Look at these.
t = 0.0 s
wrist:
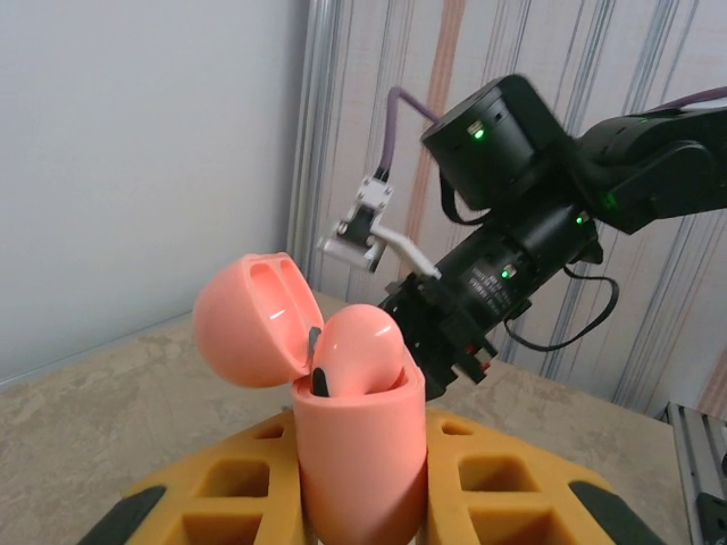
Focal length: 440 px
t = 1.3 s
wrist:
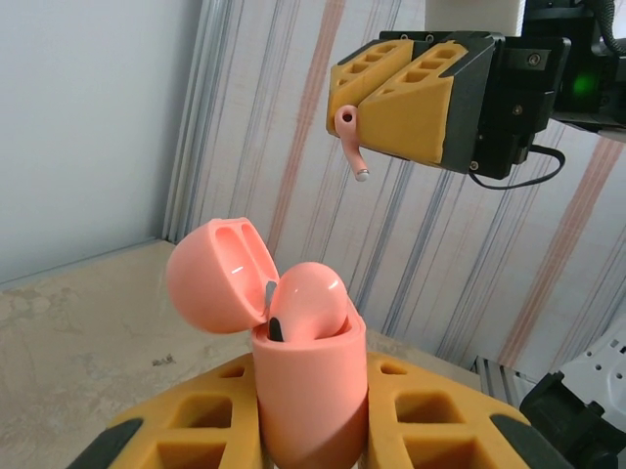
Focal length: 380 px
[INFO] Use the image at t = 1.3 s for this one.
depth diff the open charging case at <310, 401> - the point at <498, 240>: -636 millimetres
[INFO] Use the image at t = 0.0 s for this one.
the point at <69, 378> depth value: 543 millimetres
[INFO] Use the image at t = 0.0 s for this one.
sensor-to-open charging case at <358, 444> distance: 61 millimetres
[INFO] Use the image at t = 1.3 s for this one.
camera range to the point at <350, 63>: 183 millimetres
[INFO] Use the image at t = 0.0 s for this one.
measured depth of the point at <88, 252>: 650 millimetres
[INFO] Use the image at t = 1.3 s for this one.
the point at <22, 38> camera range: 543 millimetres
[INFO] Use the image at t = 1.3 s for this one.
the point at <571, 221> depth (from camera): 654 millimetres
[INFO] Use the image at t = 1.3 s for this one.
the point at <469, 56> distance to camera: 159 millimetres
